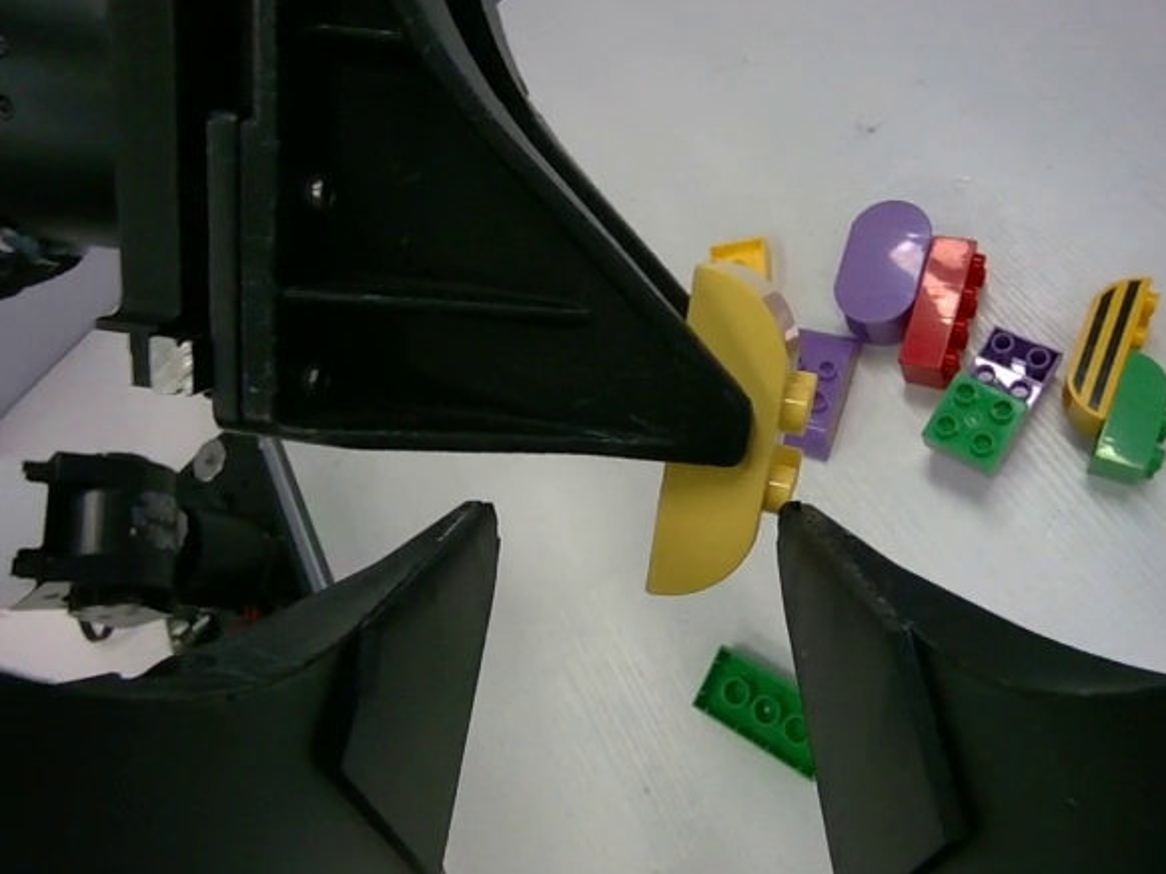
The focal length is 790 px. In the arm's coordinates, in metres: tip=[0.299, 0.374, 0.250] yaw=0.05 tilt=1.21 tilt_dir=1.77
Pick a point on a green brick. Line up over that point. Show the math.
Green brick: at (746, 694)
Spot straight below the gripper: (841, 610)
Gap right in the image ≈ -0.043 m
Gap up in the image ≈ -0.036 m
Image right, in the arm's axes = (cos(yaw), sin(yaw)) = (cos(0.05), sin(0.05)) = (0.999, 0.050)
Image up, in the arm's axes = (-sin(yaw), cos(yaw)) = (-0.050, 0.999)
Move = gap right · image right + gap up · image up = -0.043 · (0.999, 0.050) + (-0.036) · (-0.050, 0.999) = (-0.041, -0.038) m
New position = tip + move = (0.299, 0.374) + (-0.041, -0.038) = (0.258, 0.336) m
Length of the move = √((-0.041)² + (-0.038)²) = 0.056 m
Lined up before the move (within 0.02 m)? 0.056 ≥ 0.02, so no
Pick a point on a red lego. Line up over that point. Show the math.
Red lego: at (936, 333)
Spot straight below the gripper: (841, 610)
Gap right in the image ≈ 0.057 m
Gap up in the image ≈ 0.114 m
Image right, in the arm's axes = (cos(yaw), sin(yaw)) = (cos(0.05), sin(0.05)) = (0.999, 0.050)
Image up, in the arm's axes = (-sin(yaw), cos(yaw)) = (-0.050, 0.999)
Move = gap right · image right + gap up · image up = 0.057 · (0.999, 0.050) + 0.114 · (-0.050, 0.999) = (0.051, 0.117) m
New position = tip + move = (0.299, 0.374) + (0.051, 0.117) = (0.350, 0.491) m
Length of the move = √(0.051² + 0.117²) = 0.128 m
Lined up before the move (within 0.02 m)? 0.128 ≥ 0.02, so no
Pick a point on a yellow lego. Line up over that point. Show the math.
Yellow lego: at (1124, 307)
Spot straight below the gripper: (841, 610)
Gap right in the image ≈ 0.130 m
Gap up in the image ≈ 0.114 m
Image right, in the arm's axes = (cos(yaw), sin(yaw)) = (cos(0.05), sin(0.05)) = (0.999, 0.050)
Image up, in the arm's axes = (-sin(yaw), cos(yaw)) = (-0.050, 0.999)
Move = gap right · image right + gap up · image up = 0.130 · (0.999, 0.050) + 0.114 · (-0.050, 0.999) = (0.124, 0.120) m
New position = tip + move = (0.299, 0.374) + (0.124, 0.120) = (0.423, 0.494) m
Length of the move = √(0.124² + 0.120²) = 0.173 m
Lined up before the move (within 0.02 m)? 0.173 ≥ 0.02, so no
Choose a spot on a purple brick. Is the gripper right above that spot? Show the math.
Purple brick: at (878, 273)
Spot straight below the gripper: (841, 610)
Gap right in the image ≈ 0.035 m
Gap up in the image ≈ 0.148 m
Image right, in the arm's axes = (cos(yaw), sin(yaw)) = (cos(0.05), sin(0.05)) = (0.999, 0.050)
Image up, in the arm's axes = (-sin(yaw), cos(yaw)) = (-0.050, 0.999)
Move = gap right · image right + gap up · image up = 0.035 · (0.999, 0.050) + 0.148 · (-0.050, 0.999) = (0.028, 0.150) m
New position = tip + move = (0.299, 0.374) + (0.028, 0.150) = (0.327, 0.524) m
Length of the move = √(0.028² + 0.150²) = 0.153 m
Lined up (within 0.02 m)? 0.153 ≥ 0.02, so no
